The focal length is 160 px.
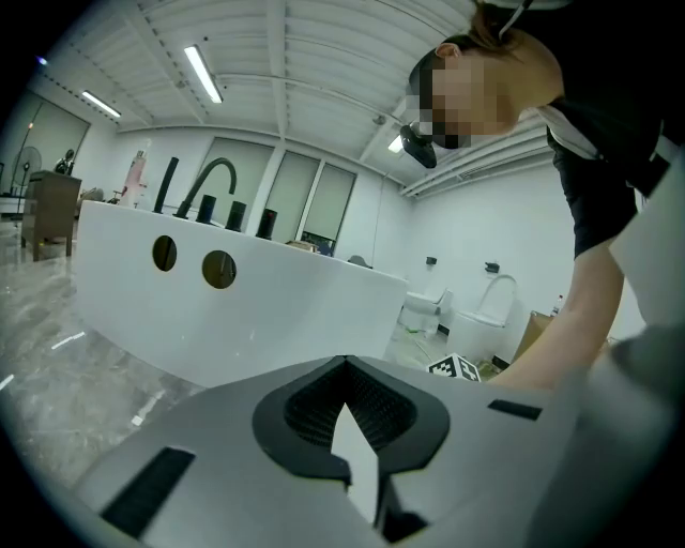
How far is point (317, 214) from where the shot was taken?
3.358 meters

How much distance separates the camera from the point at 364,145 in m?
2.696

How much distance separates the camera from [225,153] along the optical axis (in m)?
2.598

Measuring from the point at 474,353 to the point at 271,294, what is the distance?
1.674m

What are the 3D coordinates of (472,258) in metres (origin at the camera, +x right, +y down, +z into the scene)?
(1.903, -0.235, 1.984)

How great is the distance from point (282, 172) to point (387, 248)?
293.4 cm

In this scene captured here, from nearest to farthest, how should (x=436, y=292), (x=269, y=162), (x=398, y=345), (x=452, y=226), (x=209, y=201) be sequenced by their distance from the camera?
(x=209, y=201) → (x=398, y=345) → (x=436, y=292) → (x=452, y=226) → (x=269, y=162)

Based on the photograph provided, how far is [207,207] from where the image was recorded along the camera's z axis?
37.5 cm

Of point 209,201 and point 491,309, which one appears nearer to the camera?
point 209,201

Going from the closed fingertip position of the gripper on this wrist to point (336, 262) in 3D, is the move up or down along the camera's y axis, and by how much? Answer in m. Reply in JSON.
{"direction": "up", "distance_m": 0.088}

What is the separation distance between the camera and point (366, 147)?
2.743 meters

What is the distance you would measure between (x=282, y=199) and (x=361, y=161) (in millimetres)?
1862

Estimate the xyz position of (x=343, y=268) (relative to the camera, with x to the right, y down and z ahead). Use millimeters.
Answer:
(2, -19, 473)

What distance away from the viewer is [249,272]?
1.348 ft

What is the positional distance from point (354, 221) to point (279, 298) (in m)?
3.287

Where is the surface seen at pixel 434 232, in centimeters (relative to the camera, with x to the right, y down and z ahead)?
(178.9, -81.7, 285.7)

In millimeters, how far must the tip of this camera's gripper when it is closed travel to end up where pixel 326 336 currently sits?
412

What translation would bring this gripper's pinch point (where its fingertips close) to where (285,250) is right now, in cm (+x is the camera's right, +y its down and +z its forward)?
(-16.4, -11.8, 31.8)

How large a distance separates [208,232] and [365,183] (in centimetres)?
369.6

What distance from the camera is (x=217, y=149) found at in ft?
8.280

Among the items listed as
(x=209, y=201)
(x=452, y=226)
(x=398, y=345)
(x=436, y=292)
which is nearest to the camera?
(x=209, y=201)

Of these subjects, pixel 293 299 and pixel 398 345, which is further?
pixel 398 345

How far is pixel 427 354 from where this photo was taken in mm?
1297

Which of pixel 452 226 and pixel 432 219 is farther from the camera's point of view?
pixel 432 219

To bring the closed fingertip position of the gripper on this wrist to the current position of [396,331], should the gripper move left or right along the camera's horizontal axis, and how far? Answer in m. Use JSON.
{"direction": "right", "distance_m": 0.613}

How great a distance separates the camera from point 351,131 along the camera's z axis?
2409 millimetres

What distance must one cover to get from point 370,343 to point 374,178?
151.04 inches
